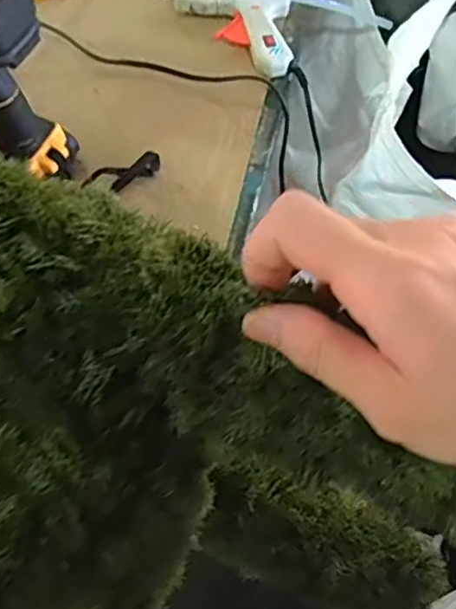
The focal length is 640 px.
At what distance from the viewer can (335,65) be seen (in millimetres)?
775

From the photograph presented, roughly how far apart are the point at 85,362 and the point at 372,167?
16.62 inches

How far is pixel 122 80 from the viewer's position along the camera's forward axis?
632mm

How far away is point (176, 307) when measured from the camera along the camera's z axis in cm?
25.2

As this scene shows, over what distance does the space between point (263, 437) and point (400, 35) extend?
0.55 meters

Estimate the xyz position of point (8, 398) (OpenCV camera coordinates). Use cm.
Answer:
(-8.2, 3.5, 24.2)

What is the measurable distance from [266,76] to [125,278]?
43.4cm

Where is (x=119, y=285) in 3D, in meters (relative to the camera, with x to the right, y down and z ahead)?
(-0.043, -0.007, 0.261)

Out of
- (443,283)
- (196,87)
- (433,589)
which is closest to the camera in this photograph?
(443,283)

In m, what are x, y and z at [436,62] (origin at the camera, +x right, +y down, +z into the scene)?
(0.241, -0.278, 0.745)

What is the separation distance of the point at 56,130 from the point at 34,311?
34.1 cm

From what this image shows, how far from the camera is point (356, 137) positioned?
71.6cm

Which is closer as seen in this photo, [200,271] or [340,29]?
[200,271]

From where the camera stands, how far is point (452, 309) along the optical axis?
0.636ft

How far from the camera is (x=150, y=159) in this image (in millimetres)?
581

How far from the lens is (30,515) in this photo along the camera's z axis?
235 mm

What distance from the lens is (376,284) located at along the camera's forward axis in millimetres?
199

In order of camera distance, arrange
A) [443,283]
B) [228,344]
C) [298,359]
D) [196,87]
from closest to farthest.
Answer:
[443,283] → [298,359] → [228,344] → [196,87]

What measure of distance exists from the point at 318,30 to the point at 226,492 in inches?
24.57

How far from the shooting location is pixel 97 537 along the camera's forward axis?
25.1 centimetres

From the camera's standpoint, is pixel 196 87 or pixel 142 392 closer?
pixel 142 392

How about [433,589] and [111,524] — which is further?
[433,589]
